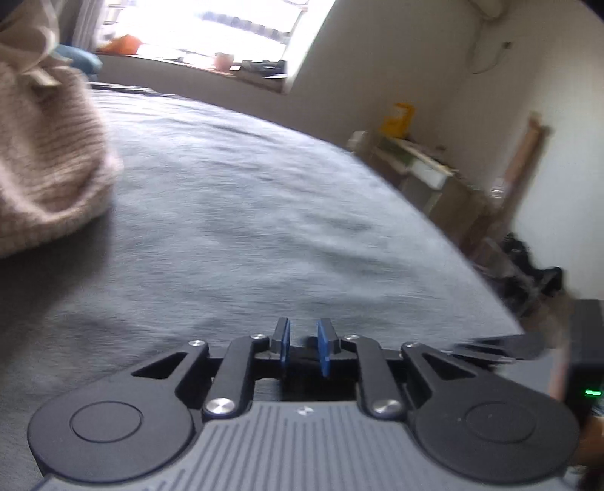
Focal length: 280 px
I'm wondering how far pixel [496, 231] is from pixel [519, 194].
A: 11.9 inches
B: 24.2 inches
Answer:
A
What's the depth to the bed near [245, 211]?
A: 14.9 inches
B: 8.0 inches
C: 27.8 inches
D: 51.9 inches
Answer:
A
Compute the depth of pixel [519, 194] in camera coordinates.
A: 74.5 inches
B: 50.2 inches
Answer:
B
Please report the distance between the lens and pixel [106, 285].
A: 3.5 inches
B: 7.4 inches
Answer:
B
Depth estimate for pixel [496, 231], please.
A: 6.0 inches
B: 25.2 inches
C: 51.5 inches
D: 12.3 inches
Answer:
C
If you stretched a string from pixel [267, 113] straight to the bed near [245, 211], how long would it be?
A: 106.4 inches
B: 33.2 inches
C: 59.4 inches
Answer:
C
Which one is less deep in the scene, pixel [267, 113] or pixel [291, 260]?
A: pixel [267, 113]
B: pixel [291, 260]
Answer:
B
